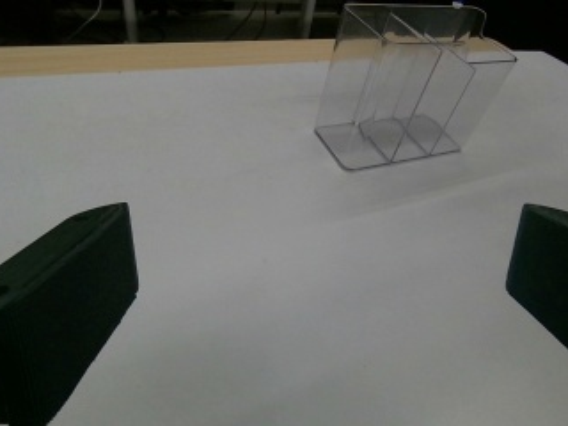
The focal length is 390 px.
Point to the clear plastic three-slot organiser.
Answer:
[403, 84]

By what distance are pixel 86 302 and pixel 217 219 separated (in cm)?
17.2

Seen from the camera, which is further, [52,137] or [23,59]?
[23,59]

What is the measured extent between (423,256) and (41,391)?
227mm

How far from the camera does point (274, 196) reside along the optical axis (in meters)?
0.266

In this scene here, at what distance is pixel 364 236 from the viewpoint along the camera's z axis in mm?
253

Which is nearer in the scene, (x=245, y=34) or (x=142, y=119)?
(x=142, y=119)

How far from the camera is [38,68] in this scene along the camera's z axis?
1.196 feet

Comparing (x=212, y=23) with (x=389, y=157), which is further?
(x=212, y=23)

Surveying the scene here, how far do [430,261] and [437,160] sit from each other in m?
0.116

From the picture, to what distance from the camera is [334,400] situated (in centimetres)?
17.9

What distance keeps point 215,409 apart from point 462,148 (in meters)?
0.298

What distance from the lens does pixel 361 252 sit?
0.243 m

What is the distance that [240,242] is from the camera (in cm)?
23.5

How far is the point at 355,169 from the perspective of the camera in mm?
300

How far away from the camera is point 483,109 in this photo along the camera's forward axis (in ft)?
1.004

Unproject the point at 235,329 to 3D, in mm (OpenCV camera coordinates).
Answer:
(-25, 59, 197)

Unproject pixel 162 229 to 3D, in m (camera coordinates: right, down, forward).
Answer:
(-0.072, 0.010, 0.232)
